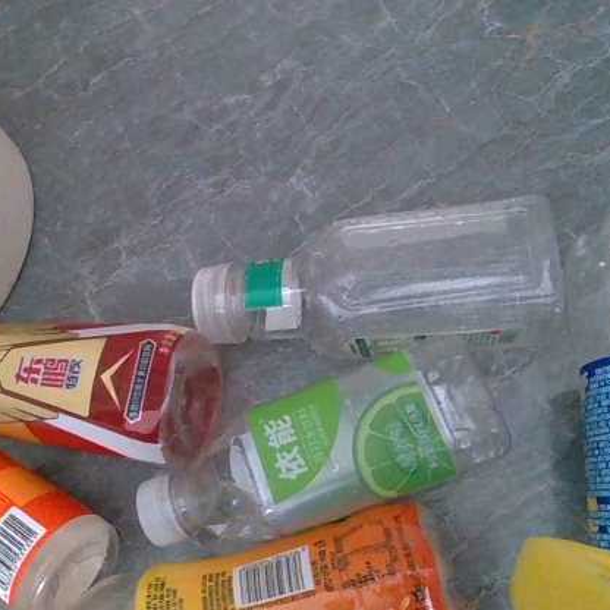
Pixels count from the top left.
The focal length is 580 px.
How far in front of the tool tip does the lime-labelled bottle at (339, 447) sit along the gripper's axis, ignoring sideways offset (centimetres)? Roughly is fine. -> 12 centimetres along the approach axis.
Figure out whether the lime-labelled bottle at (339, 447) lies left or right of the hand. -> Right, that's it.
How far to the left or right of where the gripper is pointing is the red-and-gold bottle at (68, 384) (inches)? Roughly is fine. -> About 3 inches left.
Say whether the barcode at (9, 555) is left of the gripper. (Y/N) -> Y
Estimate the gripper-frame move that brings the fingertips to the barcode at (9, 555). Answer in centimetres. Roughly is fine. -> In the gripper's own frame, the offset from the fingertips to the barcode at (9, 555) is 10 centimetres left, 12 centimetres down and 12 centimetres forward.
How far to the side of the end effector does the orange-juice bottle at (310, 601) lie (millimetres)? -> Probably 31 millimetres right.
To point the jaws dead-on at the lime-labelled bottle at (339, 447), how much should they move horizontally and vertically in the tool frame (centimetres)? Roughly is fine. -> The gripper should go 4 centimetres right and 6 centimetres down.
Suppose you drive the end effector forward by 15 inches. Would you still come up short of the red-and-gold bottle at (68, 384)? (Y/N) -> N
